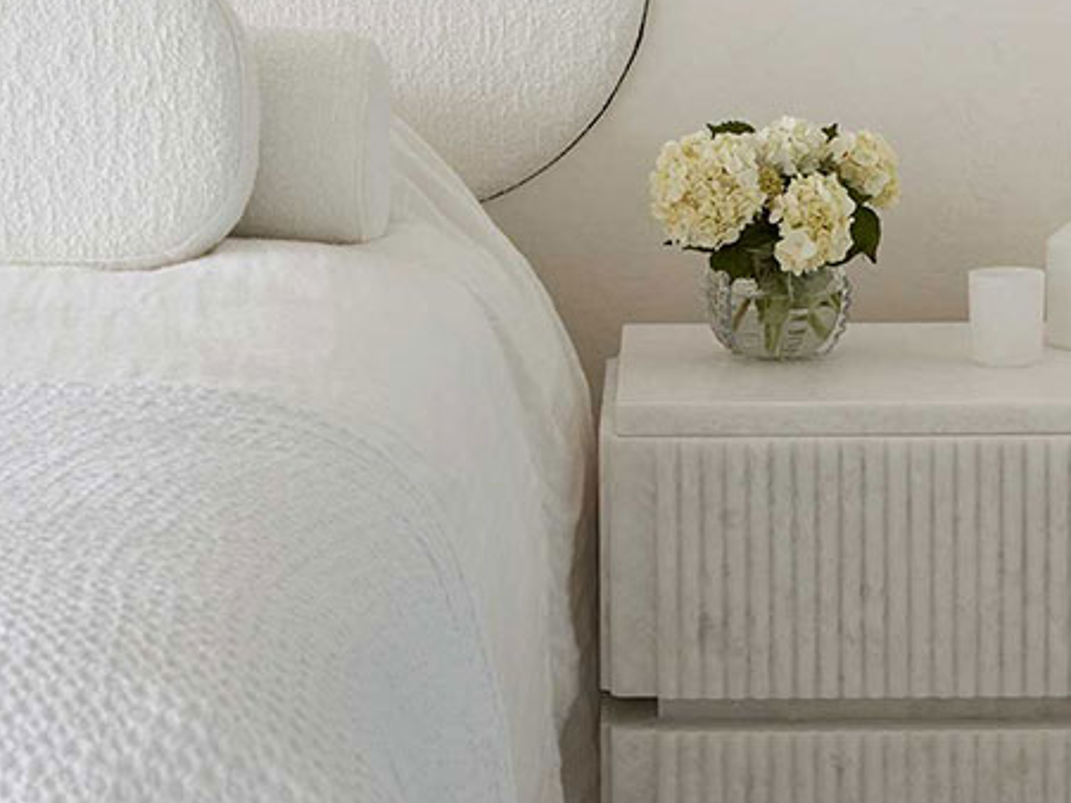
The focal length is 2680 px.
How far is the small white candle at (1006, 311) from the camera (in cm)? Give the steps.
Endpoints: (1006, 266), (1006, 368)
Actual size ≈ 9.1 cm
Size in pixels = 368 - 266 = 102 px
Depth = focal length · actual size / size in pixels = 2680 · 9.1 / 102 = 239.1 cm
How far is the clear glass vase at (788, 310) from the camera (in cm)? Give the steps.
Endpoints: (707, 316), (849, 313)
Actual size ≈ 12.7 cm
Size in pixels = √((849 - 707)² + (316 - 313)²) = 142 px
Depth = focal length · actual size / size in pixels = 2680 · 12.7 / 142 = 239.7 cm
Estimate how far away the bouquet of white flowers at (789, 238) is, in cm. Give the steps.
Endpoints: (650, 197), (897, 197)
Actual size ≈ 21.9 cm
Size in pixels = 897 - 650 = 247 px
Depth = focal length · actual size / size in pixels = 2680 · 21.9 / 247 = 237.6 cm
